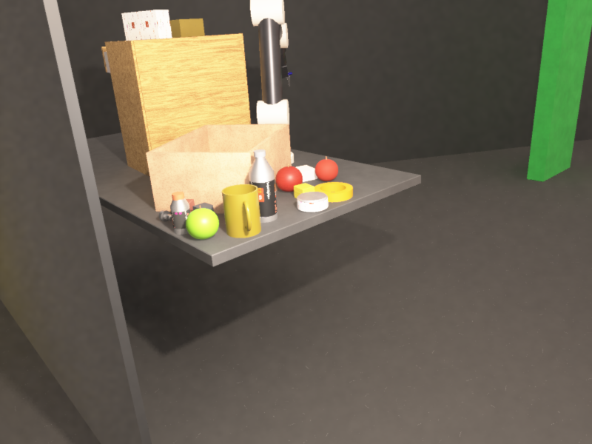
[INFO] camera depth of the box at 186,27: 6ft.
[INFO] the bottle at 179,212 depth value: 4ft.
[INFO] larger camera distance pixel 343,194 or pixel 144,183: Pixel 144,183.
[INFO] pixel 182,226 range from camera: 4ft.
